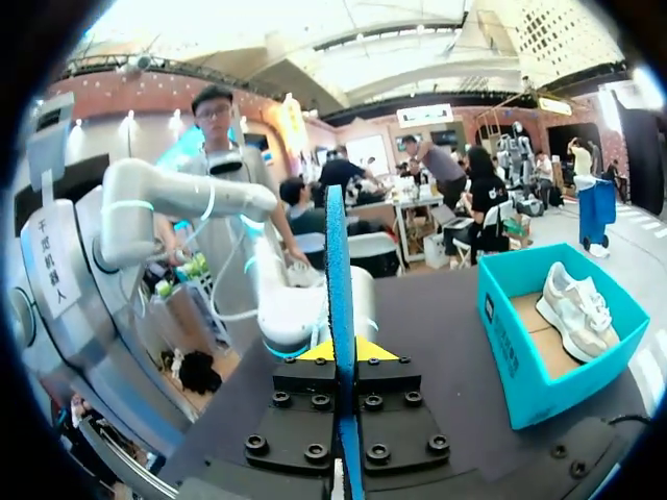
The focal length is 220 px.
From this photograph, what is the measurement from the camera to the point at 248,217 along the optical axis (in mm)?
559

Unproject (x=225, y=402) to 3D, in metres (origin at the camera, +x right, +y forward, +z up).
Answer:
(-0.296, 0.380, -0.353)

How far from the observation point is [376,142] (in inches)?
250.64

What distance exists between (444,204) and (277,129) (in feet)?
13.413

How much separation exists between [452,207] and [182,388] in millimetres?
3123

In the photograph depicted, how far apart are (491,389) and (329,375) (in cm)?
38.8

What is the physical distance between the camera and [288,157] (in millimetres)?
4486

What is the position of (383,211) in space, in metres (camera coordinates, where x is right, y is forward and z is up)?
(0.403, 2.487, 0.512)

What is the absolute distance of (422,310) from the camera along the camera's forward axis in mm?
566

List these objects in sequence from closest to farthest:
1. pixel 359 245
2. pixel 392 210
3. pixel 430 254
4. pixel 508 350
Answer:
pixel 508 350 < pixel 359 245 < pixel 430 254 < pixel 392 210

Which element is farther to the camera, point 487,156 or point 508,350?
point 487,156

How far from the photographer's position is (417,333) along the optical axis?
1.607 ft

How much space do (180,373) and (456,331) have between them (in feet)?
6.871

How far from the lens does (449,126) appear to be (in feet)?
18.998

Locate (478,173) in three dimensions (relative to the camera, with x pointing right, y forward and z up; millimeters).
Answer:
(1029, 1420, 653)

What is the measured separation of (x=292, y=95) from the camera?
5339mm

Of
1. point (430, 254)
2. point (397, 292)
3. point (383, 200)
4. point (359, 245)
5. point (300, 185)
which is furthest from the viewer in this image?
point (383, 200)

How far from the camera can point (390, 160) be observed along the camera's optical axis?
6.504m

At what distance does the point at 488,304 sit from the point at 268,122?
16.720 feet

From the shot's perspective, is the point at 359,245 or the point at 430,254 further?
the point at 430,254

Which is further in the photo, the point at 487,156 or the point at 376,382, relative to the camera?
the point at 487,156

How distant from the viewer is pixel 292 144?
4.450 m

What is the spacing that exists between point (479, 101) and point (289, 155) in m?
6.443
